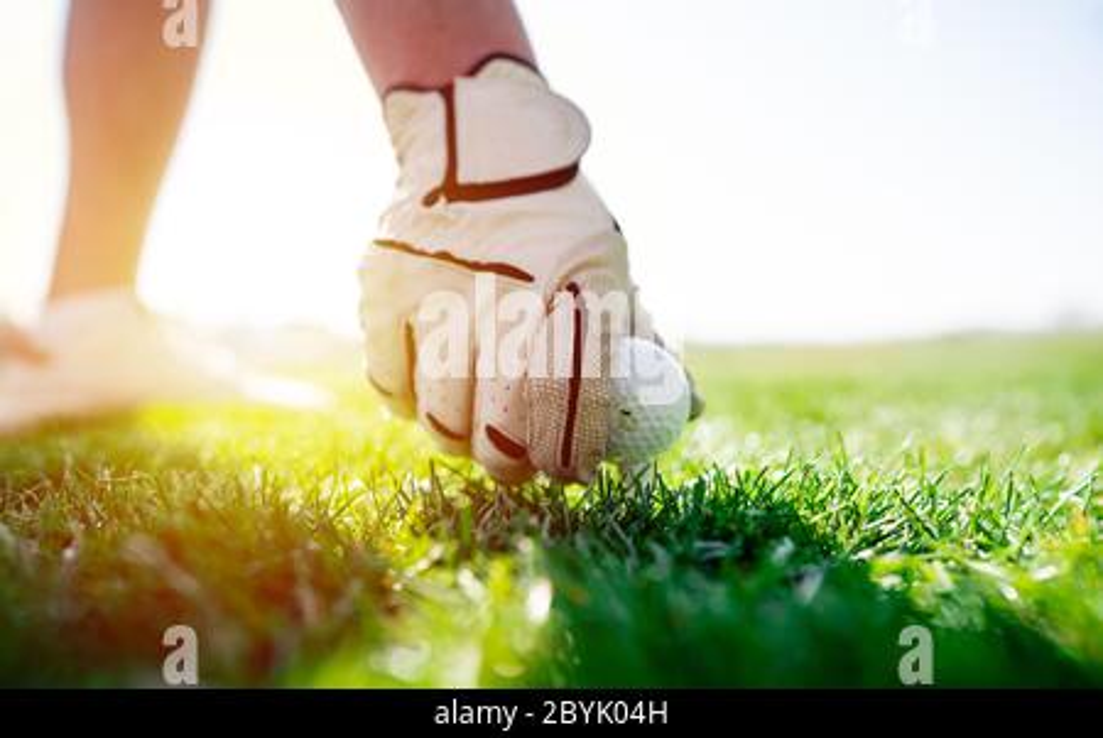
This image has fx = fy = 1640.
Question: How wide should I open the fingers to get around the glove strap?
Answer: 0.042 meters

Question: Do you know how wide the white golf glove is?
Answer: 0.094 meters

Question: Tell me the distance from the viewpoint to the white golf glove.
Answer: 0.586 meters

Question: Longest visible extent of the white golf ball located at (645, 400)?
Answer: 0.042 meters

Question: What's the straight distance from the white golf ball located at (645, 400) over to the white golf glove located at (484, 261)?
Answer: 0.076 meters

